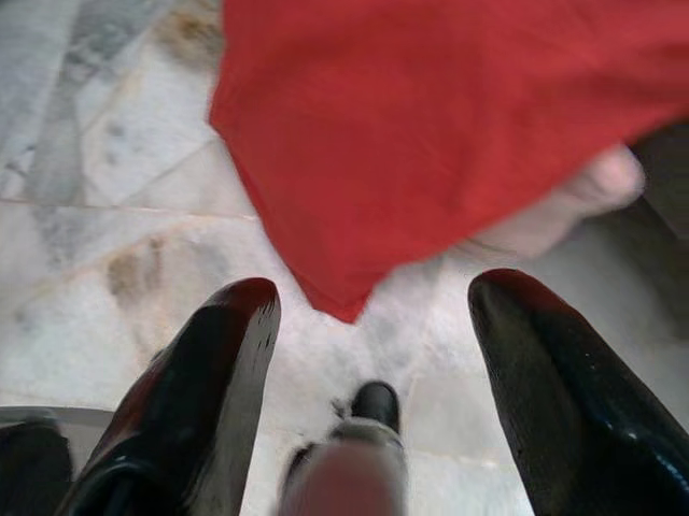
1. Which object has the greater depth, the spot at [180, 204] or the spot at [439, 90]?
The spot at [180, 204]
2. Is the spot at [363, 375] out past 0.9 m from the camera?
No
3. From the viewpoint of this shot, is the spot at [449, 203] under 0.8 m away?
Yes
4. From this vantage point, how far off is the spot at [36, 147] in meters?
0.753 m
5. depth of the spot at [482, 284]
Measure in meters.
0.096 m
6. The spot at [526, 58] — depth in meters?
0.236 m
